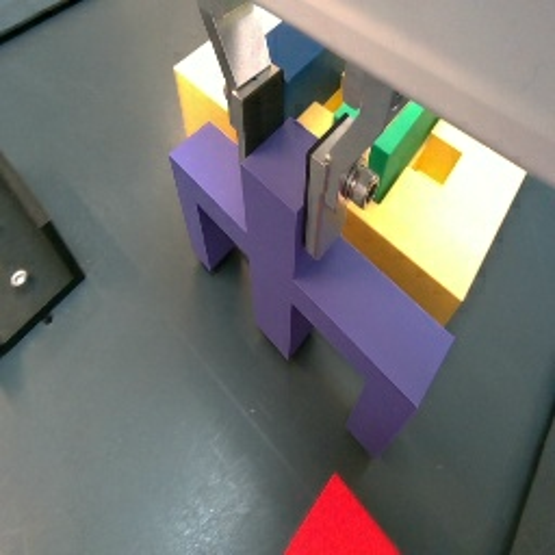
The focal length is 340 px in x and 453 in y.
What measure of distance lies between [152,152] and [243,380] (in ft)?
0.58

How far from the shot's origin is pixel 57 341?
22.1cm

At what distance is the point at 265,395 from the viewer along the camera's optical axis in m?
0.21

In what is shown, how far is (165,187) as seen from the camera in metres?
0.28

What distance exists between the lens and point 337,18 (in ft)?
0.24

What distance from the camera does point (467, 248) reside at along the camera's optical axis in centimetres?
18.5

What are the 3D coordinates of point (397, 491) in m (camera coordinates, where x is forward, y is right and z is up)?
(0.186, 0.070, -0.089)

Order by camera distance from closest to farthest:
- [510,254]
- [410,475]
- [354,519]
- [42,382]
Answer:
1. [354,519]
2. [410,475]
3. [42,382]
4. [510,254]

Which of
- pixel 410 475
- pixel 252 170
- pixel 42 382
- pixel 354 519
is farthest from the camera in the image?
pixel 42 382

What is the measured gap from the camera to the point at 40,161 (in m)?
0.29

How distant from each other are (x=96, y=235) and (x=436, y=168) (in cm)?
25.2

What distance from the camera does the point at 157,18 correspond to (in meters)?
0.38

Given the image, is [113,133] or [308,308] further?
[113,133]

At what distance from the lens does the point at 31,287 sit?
0.23m

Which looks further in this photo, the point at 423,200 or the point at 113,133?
the point at 113,133

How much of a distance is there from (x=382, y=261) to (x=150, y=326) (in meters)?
0.15

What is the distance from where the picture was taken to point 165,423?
0.656 ft

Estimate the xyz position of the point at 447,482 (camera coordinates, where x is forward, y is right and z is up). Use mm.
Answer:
(187, 99, -86)

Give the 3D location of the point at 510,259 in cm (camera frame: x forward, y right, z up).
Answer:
(24.9, 17.8, 1.0)

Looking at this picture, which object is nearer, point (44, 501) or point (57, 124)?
point (44, 501)

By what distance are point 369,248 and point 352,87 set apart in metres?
0.10

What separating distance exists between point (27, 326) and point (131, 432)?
9.1cm

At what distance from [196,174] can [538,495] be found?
8.76 inches
